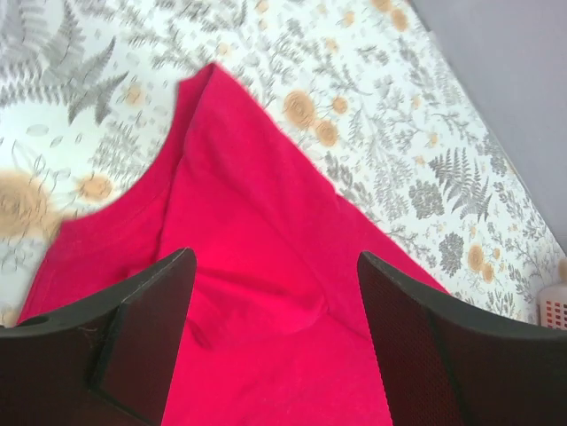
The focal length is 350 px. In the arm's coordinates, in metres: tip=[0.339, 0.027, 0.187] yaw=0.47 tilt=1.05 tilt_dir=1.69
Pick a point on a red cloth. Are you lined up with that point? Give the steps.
Red cloth: pixel (276, 351)
Going straight down, the gripper lands at: (172, 249)
Offset right in the picture ≈ 0.104 m
Offset up in the picture ≈ -0.099 m
Picture right, in the arm's axes = (cos(yaw), sin(yaw)) = (cos(0.47), sin(0.47)) = (0.892, 0.453)
Picture up, in the arm's axes = (-sin(yaw), cos(yaw)) = (-0.453, 0.892)
Move = offset right * picture right + offset up * picture up = 0.104 * (0.892, 0.453) + (-0.099) * (-0.453, 0.892) = (0.138, -0.041) m
Target = tip + move = (0.339, 0.027) + (0.138, -0.041) = (0.477, -0.014) m
Distance to move = sqrt(0.138^2 + (-0.041)^2) = 0.144 m
Lined up (within 0.02 m)? 0.144 >= 0.02, so no
